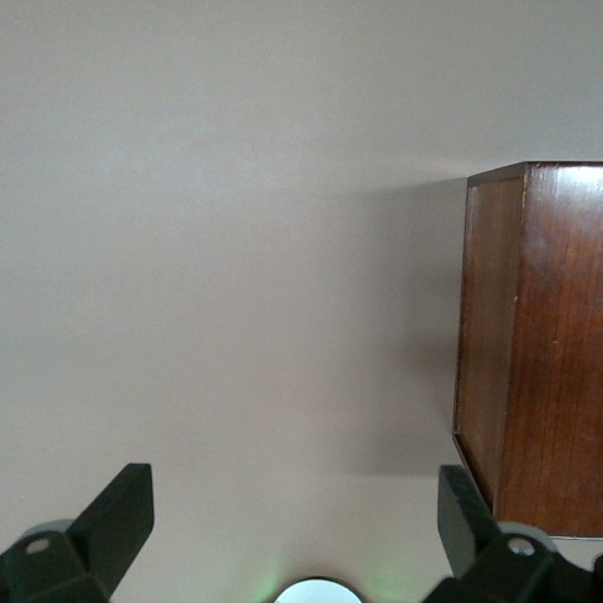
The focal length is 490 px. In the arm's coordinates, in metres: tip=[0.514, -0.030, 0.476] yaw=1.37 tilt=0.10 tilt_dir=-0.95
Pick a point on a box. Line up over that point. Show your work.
Box: at (598, 352)
Spot straight below the gripper: (341, 296)
Gap right in the image ≈ 0.230 m
Gap up in the image ≈ -0.023 m
Image right, in the arm's axes = (cos(yaw), sin(yaw)) = (cos(1.37), sin(1.37)) = (0.199, 0.980)
Image up, in the arm's axes = (-sin(yaw), cos(yaw)) = (-0.980, 0.199)
Move = gap right × image right + gap up × image up = 0.230 × (0.199, 0.980) + (-0.023) × (-0.980, 0.199) = (0.068, 0.221) m
New position = tip + move = (0.514, -0.030) + (0.068, 0.221) = (0.582, 0.191) m
Length of the move = √(0.068² + 0.221²) = 0.231 m
Already lined up (within 0.02 m)? 0.231 ≥ 0.02, so no
